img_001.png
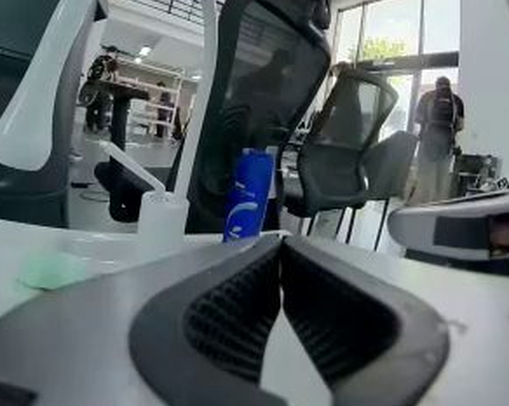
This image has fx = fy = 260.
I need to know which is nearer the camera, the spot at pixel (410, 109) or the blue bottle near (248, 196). the blue bottle near (248, 196)
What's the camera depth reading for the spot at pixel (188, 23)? 4.55 meters
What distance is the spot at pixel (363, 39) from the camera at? 4.93 meters
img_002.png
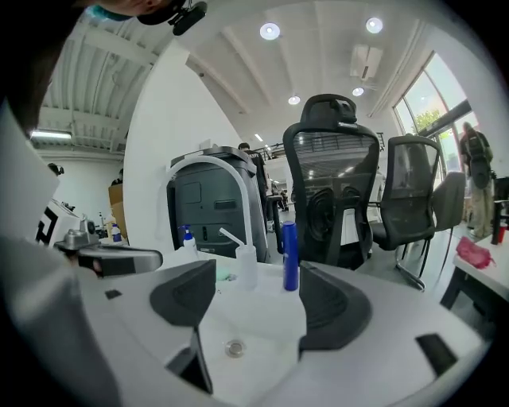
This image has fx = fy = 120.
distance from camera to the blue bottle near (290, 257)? 0.26 meters
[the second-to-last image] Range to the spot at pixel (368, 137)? 1.18 meters
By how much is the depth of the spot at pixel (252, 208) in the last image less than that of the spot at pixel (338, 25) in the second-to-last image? 4.57 meters
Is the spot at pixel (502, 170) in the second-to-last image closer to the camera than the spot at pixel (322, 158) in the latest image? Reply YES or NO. NO
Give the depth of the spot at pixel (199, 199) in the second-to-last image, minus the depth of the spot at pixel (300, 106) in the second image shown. -3.47 meters
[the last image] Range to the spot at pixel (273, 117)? 4.55 meters
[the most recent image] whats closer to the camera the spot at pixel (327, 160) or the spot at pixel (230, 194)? the spot at pixel (327, 160)
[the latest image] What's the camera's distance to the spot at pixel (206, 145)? 1.98 meters
